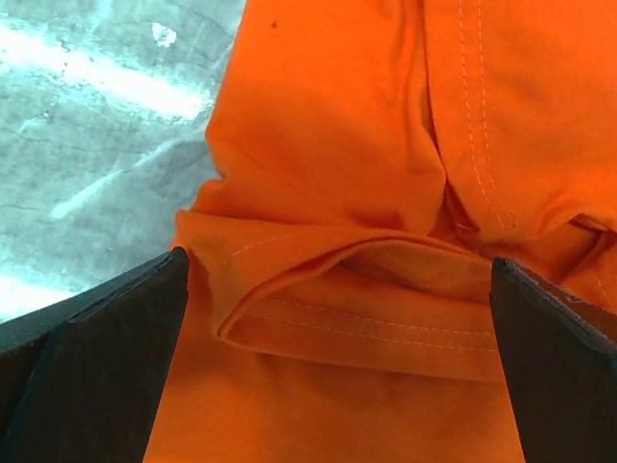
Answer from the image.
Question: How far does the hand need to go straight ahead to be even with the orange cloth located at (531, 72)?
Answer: 6.6 centimetres

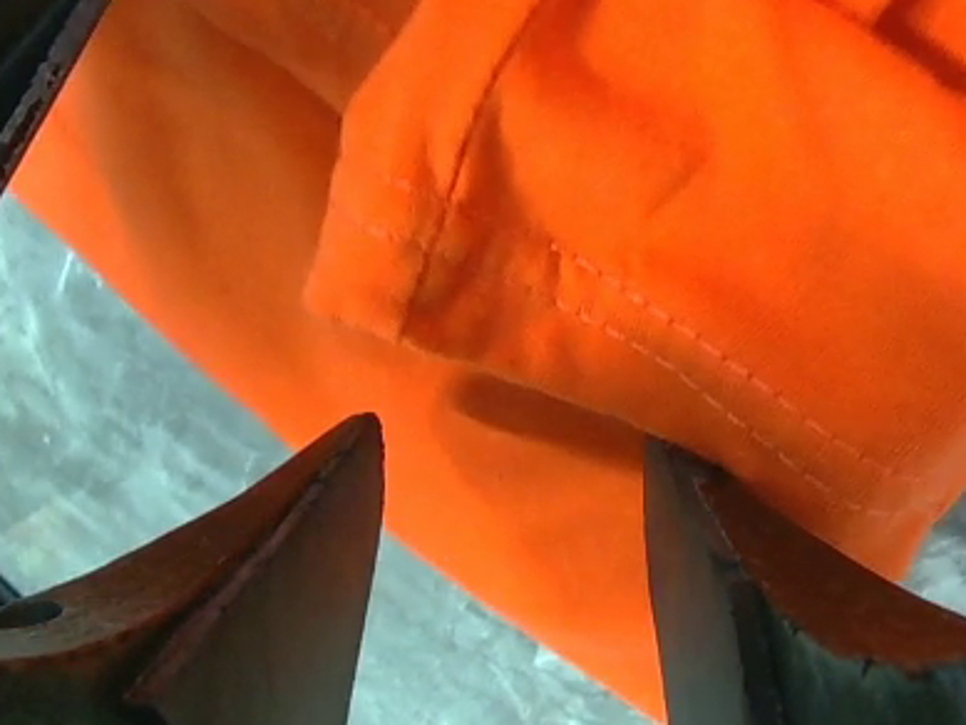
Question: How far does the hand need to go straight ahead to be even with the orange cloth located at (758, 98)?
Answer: 0.5 centimetres

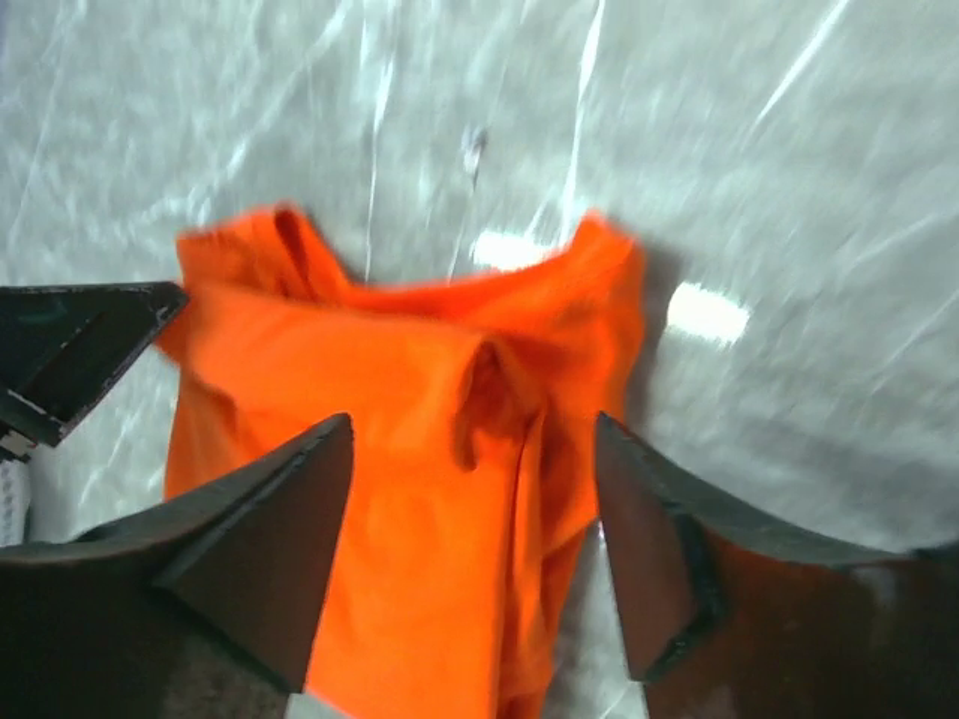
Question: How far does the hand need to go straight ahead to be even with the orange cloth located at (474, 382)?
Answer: 3.0 centimetres

